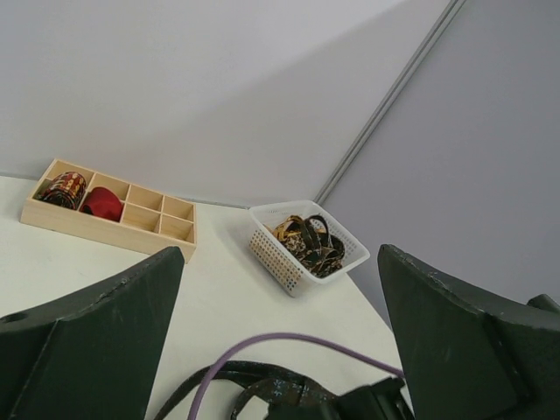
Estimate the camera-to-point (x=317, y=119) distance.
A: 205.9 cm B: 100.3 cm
B
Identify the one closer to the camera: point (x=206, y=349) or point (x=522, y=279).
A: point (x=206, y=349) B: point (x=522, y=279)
A
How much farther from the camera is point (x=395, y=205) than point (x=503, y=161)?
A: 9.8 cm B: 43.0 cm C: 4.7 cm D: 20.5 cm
D
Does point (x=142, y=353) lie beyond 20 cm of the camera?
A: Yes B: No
B
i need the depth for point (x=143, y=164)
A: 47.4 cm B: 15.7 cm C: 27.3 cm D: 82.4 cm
D
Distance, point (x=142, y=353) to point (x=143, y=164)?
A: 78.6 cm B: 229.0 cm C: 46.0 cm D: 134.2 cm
A
